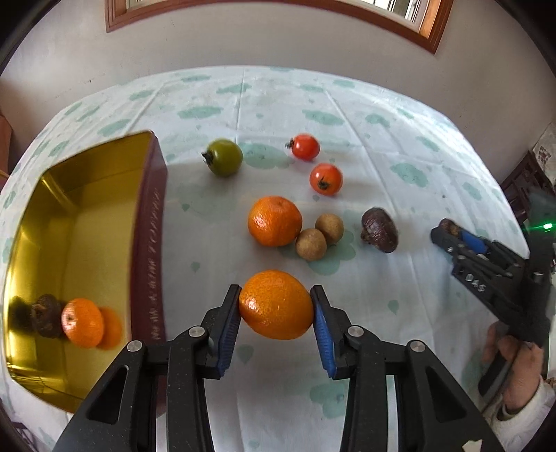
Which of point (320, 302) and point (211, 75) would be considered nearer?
point (320, 302)

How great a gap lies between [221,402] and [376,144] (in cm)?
35.0

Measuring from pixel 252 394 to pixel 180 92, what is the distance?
453 millimetres

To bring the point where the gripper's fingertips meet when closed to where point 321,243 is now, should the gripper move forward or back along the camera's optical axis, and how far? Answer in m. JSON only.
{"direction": "forward", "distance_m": 0.026}

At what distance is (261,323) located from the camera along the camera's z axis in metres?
0.096

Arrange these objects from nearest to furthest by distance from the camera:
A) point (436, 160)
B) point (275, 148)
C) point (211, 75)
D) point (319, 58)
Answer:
1. point (275, 148)
2. point (436, 160)
3. point (211, 75)
4. point (319, 58)

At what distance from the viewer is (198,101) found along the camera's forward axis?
28.6 cm

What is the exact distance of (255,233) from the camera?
0.153 m

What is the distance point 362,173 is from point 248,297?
20.3cm

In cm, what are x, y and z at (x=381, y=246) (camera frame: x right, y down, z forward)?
(8.6, 0.9, 16.1)

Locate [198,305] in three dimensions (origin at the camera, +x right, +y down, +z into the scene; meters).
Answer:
(-0.056, 0.050, 0.141)

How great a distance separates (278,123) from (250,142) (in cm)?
6.1

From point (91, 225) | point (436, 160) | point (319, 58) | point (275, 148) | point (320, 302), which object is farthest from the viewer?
point (319, 58)

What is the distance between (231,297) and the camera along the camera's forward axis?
0.331ft

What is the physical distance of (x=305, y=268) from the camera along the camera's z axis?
0.165 metres

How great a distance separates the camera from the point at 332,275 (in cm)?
16.5

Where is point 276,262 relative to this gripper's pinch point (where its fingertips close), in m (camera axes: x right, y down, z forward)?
(0.000, -0.015, 0.034)

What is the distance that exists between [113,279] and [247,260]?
0.117 metres

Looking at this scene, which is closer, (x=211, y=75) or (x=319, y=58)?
(x=211, y=75)

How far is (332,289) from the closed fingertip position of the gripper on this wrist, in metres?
0.053

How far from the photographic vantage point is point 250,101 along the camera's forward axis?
292 millimetres

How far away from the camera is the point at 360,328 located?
0.076 meters

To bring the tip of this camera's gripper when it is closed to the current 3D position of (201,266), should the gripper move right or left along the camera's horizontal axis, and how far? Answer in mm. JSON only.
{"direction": "left", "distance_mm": 57}

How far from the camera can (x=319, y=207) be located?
0.198 m

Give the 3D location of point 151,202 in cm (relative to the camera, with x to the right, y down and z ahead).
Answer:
(-9.6, -2.6, 14.3)

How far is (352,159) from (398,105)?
0.353 m

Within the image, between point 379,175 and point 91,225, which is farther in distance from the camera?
point 379,175
